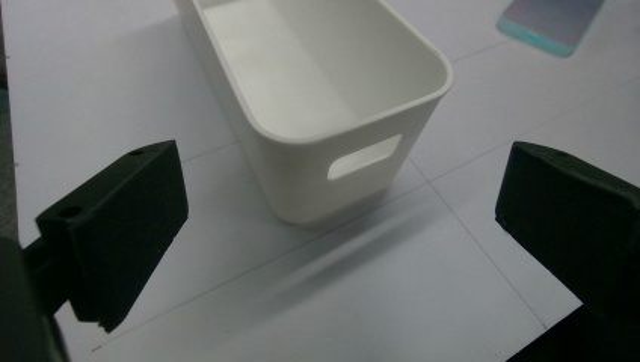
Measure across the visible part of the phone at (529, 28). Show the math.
Physical span ≈ 9.3 cm
Opposite edges: (498, 28), (587, 28)
Span in pixels = 587 − 498 = 89 px
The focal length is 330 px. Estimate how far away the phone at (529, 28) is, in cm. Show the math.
Depth = focal length × physical span / span in pixels = 330 × 9.3 / 89 = 34.5 cm
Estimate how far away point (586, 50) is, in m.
0.312
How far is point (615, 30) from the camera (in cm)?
33.0
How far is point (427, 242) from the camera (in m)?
0.207
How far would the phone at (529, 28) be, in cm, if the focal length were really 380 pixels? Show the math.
Depth = focal length × physical span / span in pixels = 380 × 9.3 / 89 = 39.7 cm
